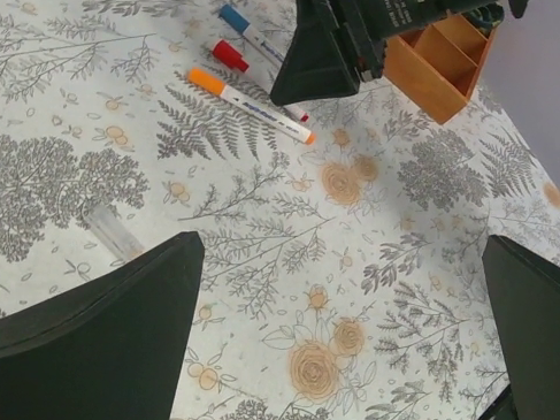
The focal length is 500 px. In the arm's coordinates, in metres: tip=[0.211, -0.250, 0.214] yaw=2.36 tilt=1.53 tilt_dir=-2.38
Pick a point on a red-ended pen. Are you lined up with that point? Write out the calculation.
Red-ended pen: pixel (223, 51)
Spot straight below the gripper: (153, 392)
Gap right in the image ≈ -0.011 m (as if seen from straight overhead; perspective puts the point's pixel right of the landing spot)
Gap up in the image ≈ 0.285 m
Image right, in the arm's axes = (cos(yaw), sin(yaw)) = (cos(2.36), sin(2.36)) = (-0.710, 0.704)
Image up, in the arm's axes = (-sin(yaw), cos(yaw)) = (-0.704, -0.710)
Move = gap right × image right + gap up × image up = -0.011 × (-0.710, 0.704) + 0.285 × (-0.704, -0.710) = (-0.193, -0.210) m
New position = tip + move = (0.211, -0.250) + (-0.193, -0.210) = (0.018, -0.460) m
Distance to move = √((-0.193)² + (-0.210)²) = 0.285 m
Lined up (within 0.02 m)? 0.285 ≥ 0.02, so no
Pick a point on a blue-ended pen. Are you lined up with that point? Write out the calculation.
Blue-ended pen: pixel (230, 15)
Spot straight below the gripper: (153, 392)
Gap right in the image ≈ -0.012 m (as if seen from straight overhead; perspective puts the point's pixel right of the landing spot)
Gap up in the image ≈ 0.340 m
Image right, in the arm's axes = (cos(yaw), sin(yaw)) = (cos(2.36), sin(2.36)) = (-0.710, 0.704)
Image up, in the arm's axes = (-sin(yaw), cos(yaw)) = (-0.704, -0.710)
Move = gap right × image right + gap up × image up = -0.012 × (-0.710, 0.704) + 0.340 × (-0.704, -0.710) = (-0.231, -0.250) m
New position = tip + move = (0.211, -0.250) + (-0.231, -0.250) = (-0.020, -0.500) m
Distance to move = √((-0.231)² + (-0.250)²) = 0.340 m
Lined up (within 0.02 m)? 0.340 ≥ 0.02, so no
